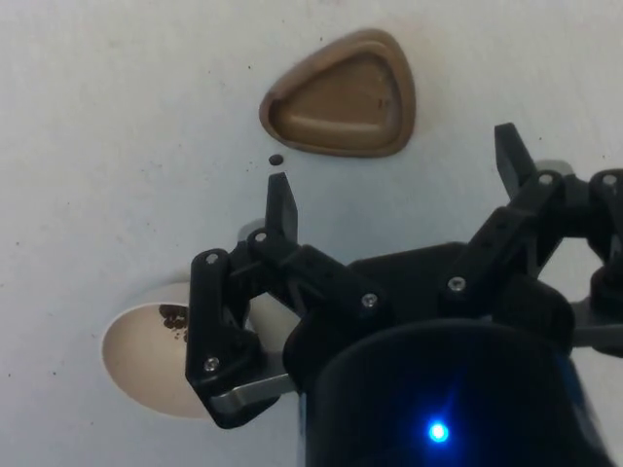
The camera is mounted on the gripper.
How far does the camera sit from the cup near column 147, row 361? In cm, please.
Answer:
47.9
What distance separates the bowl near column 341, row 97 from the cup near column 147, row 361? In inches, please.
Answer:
10.4
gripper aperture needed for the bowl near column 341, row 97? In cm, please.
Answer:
8.9
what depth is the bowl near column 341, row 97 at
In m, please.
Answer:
0.370
